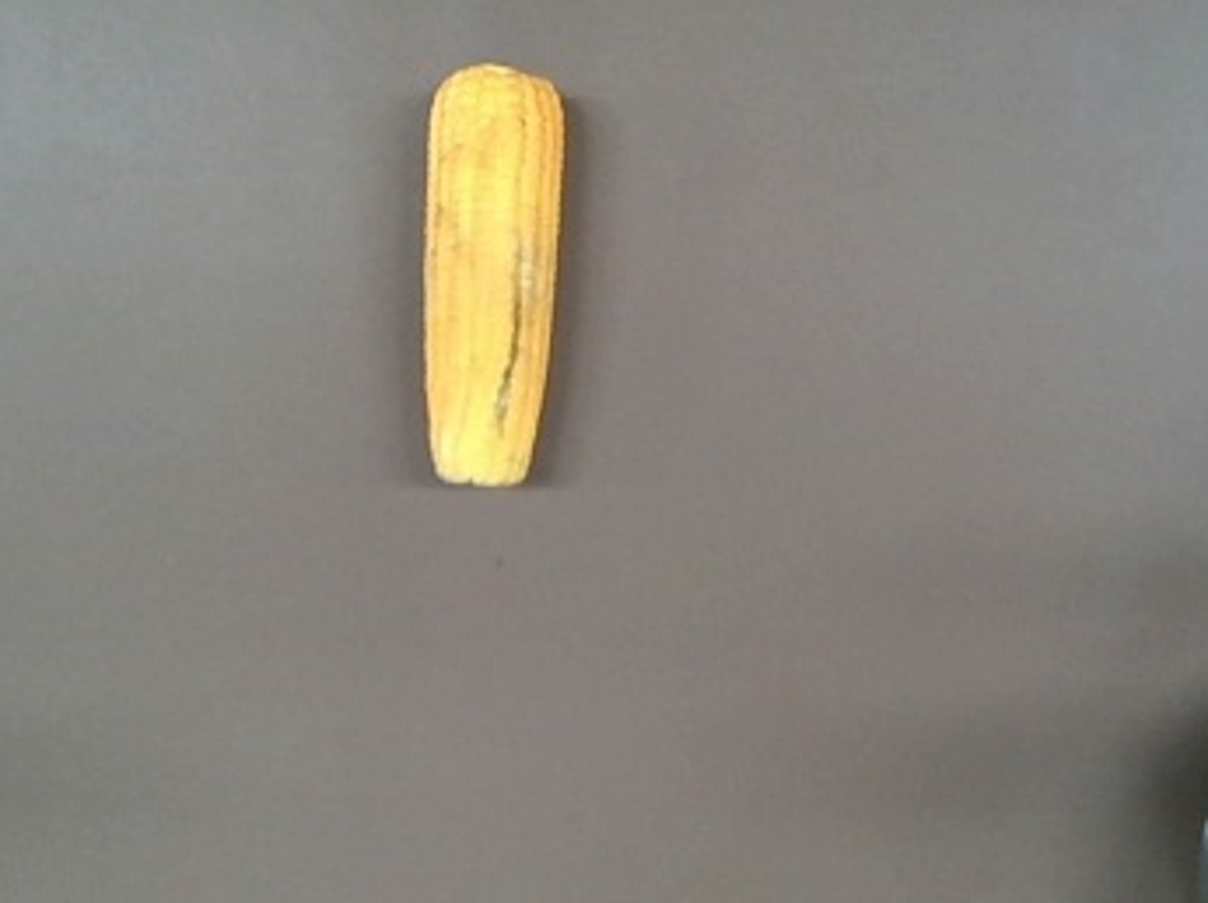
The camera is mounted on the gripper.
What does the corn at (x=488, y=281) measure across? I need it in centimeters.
The corn at (x=488, y=281): about 4.9 cm.
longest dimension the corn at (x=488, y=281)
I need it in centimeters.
15.4 cm end to end.
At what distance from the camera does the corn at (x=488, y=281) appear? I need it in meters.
Its depth is about 0.495 m.
